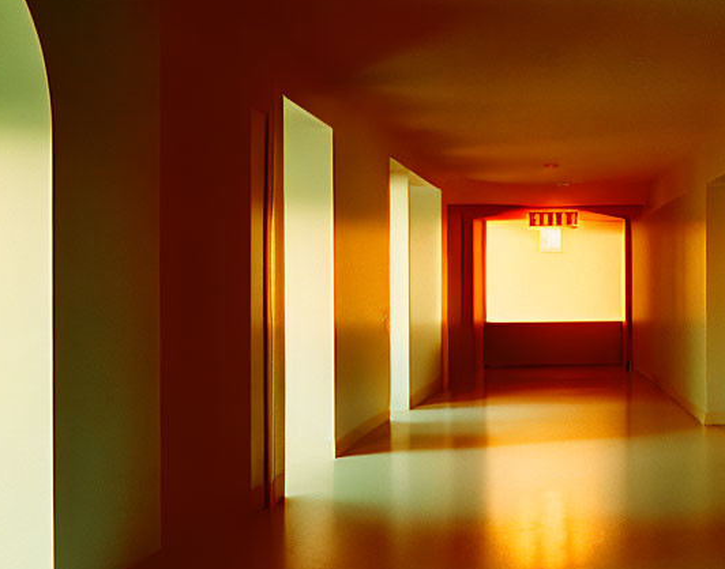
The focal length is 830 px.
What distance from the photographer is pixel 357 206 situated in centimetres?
758

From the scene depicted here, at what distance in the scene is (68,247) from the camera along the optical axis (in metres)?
3.42

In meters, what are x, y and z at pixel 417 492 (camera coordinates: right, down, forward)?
(0.40, 1.48, 5.94)

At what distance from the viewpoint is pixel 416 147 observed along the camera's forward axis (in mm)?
9514

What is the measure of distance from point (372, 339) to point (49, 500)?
4.98 m

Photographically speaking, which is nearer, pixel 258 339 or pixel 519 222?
pixel 258 339

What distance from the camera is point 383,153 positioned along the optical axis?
854cm

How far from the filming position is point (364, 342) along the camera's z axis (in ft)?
25.8

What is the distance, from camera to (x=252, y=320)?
5.24 meters

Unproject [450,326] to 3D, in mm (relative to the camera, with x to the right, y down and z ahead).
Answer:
(1418, 663, 13271)

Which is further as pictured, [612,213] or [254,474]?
[612,213]

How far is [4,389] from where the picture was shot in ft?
11.2

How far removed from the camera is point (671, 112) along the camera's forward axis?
7.19 m

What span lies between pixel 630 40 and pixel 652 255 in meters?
7.80

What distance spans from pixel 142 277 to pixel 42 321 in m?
0.68

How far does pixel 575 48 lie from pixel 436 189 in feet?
21.8

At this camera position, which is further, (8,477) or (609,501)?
(609,501)

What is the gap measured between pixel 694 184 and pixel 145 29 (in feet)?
22.6

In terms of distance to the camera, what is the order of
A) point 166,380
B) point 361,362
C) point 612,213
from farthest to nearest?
point 612,213 > point 361,362 > point 166,380

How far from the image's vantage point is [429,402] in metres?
10.6

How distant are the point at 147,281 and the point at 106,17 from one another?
1.19 meters

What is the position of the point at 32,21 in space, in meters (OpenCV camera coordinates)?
(-1.22, -0.98, 3.17)

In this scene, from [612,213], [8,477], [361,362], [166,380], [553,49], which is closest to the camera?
[8,477]
